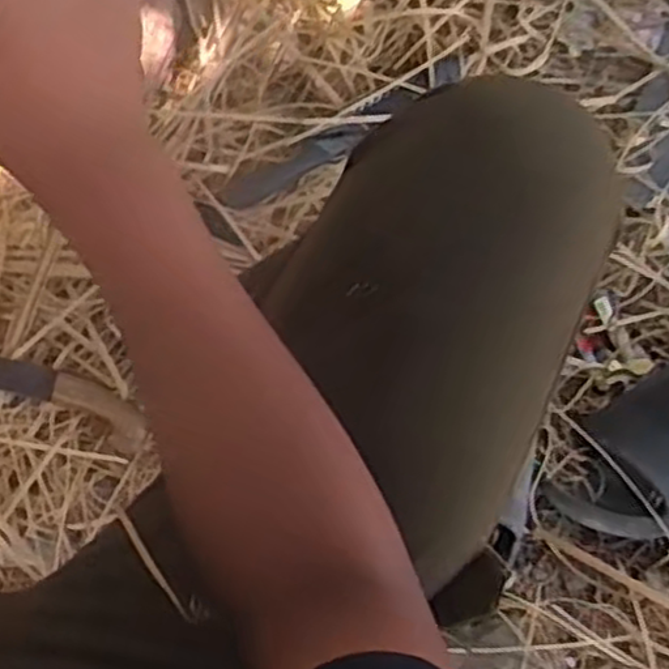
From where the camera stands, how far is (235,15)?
947mm

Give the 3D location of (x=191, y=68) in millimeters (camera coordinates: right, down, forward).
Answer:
(-146, -265, 923)

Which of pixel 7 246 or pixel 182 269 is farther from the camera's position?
pixel 7 246

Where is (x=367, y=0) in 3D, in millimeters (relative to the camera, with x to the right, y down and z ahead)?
(30, -340, 979)

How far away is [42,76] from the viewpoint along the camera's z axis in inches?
15.11

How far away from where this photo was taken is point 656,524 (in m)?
0.780

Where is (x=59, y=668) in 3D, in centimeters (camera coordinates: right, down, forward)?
(-11.9, 14.5, 37.2)

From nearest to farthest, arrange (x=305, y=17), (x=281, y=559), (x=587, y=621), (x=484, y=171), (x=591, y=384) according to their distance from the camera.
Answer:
(x=281, y=559), (x=484, y=171), (x=587, y=621), (x=591, y=384), (x=305, y=17)

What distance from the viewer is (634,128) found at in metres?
0.958

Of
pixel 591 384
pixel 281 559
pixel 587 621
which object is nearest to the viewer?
pixel 281 559

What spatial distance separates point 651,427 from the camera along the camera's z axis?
0.802m

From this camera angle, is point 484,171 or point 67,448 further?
point 67,448

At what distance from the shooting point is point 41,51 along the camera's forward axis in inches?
15.02

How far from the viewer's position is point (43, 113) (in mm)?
388

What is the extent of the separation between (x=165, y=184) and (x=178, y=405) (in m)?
0.098

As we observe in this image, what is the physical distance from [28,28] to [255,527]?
229mm

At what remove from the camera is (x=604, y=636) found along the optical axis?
30.50 inches

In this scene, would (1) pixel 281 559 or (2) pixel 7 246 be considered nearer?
(1) pixel 281 559

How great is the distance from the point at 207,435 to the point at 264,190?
0.538m

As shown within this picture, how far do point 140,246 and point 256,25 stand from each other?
612 millimetres

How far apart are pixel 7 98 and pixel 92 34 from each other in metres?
0.045

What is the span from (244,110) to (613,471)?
1.593ft

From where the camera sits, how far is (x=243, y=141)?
0.912m
